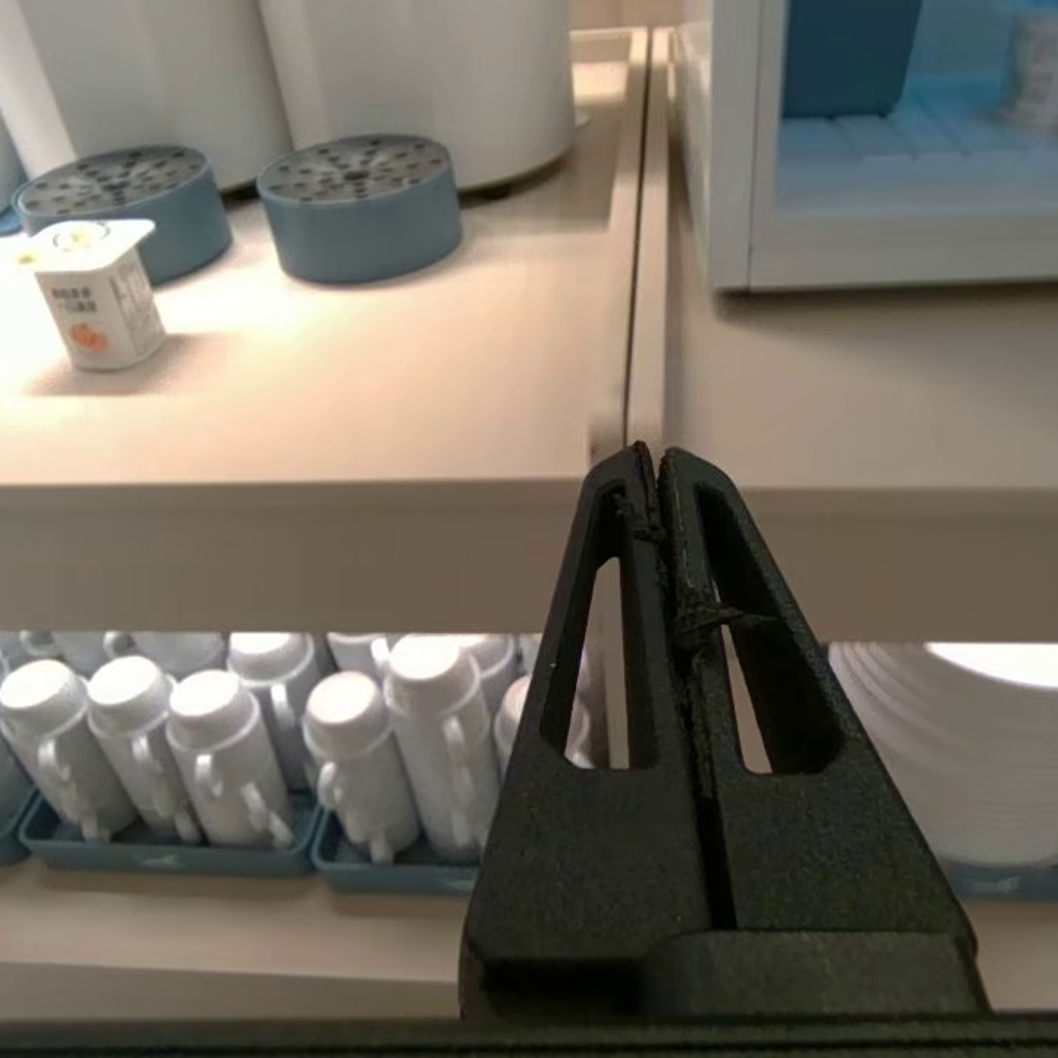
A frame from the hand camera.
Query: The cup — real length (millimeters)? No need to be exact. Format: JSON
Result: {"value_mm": 79}
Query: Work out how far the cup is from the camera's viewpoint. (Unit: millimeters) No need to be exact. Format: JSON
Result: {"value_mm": 476}
